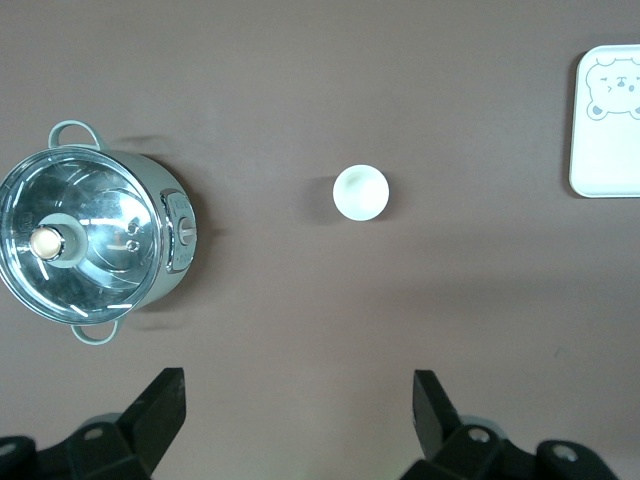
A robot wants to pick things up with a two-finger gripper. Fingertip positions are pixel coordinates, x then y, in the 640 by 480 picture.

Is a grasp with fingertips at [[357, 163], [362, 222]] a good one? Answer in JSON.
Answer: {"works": true}

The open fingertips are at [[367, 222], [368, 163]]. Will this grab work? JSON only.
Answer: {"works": true}

